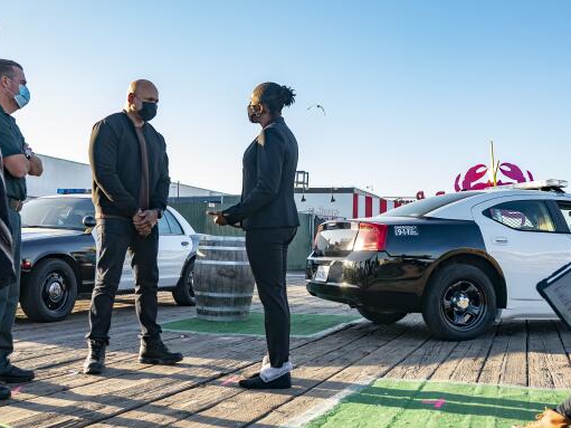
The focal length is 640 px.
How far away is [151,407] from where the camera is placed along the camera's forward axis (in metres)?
3.67

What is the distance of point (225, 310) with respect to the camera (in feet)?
24.7

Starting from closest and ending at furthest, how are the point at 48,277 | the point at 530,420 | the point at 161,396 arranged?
1. the point at 530,420
2. the point at 161,396
3. the point at 48,277

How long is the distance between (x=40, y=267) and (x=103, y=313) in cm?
317

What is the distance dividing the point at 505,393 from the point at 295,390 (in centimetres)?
135

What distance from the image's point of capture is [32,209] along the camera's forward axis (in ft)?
28.7

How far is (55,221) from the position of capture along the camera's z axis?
840 cm

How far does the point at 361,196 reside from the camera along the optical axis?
1087 inches

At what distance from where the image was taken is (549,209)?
6.80 meters

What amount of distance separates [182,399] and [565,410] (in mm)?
2190

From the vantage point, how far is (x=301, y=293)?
1298 centimetres

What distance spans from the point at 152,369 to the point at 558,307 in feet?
10.3

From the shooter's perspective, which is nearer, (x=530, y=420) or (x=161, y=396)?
(x=530, y=420)

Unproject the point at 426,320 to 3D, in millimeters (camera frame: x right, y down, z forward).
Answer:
(1405, 1060, 6231)

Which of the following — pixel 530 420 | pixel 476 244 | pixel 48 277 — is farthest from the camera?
pixel 48 277

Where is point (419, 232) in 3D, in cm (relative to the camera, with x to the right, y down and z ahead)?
(133, 19, 624)

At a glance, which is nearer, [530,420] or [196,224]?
[530,420]

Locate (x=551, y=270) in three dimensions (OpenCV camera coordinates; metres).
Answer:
(2.81, 0.60, 6.49)

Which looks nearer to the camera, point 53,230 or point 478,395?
point 478,395

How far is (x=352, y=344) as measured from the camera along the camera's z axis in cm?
606

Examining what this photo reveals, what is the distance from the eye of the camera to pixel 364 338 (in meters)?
6.53

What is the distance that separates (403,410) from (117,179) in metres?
2.55

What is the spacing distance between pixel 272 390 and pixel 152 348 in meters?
1.27
